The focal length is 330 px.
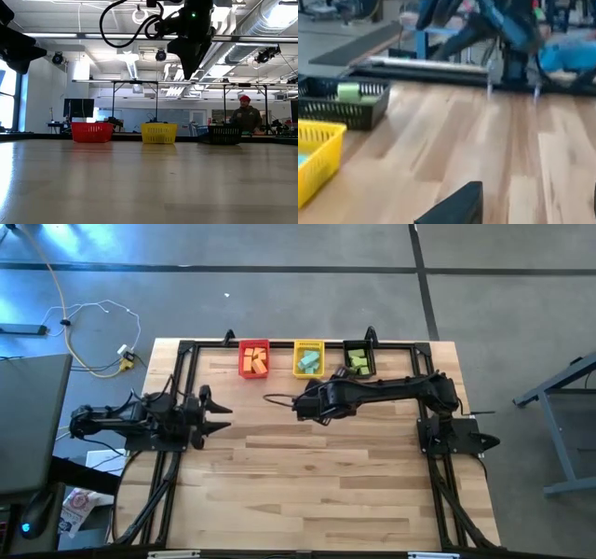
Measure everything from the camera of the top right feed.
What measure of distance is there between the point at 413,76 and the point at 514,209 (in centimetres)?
48.9

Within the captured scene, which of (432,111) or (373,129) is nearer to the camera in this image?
(373,129)

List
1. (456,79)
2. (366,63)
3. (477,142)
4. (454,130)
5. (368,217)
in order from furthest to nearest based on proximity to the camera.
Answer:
1. (366,63)
2. (456,79)
3. (454,130)
4. (477,142)
5. (368,217)

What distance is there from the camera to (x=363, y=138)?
544mm

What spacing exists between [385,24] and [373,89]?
5.54 m

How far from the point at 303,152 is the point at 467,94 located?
0.36 meters

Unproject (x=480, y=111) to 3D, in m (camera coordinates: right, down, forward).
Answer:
(0.067, -0.001, 0.648)

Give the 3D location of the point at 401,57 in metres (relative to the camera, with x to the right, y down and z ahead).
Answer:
(-0.333, -0.411, 2.688)

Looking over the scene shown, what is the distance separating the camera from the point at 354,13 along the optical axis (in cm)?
603.5

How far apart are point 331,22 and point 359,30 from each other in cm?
66.7

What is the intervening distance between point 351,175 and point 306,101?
16.8 centimetres

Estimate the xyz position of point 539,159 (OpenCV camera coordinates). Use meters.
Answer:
(0.139, 0.071, 0.477)

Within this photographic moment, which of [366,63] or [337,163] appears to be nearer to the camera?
[337,163]

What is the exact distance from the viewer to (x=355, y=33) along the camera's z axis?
17.771ft

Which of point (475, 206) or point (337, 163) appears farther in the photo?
point (337, 163)

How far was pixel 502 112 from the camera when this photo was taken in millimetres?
643

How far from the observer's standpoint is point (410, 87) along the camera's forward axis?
0.77 m

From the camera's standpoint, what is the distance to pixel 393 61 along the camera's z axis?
898mm

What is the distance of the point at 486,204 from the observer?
38.6 centimetres

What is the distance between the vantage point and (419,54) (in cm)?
187.0

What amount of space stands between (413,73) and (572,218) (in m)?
0.54

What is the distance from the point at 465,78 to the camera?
0.78 meters

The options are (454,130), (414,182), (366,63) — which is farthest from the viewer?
(366,63)
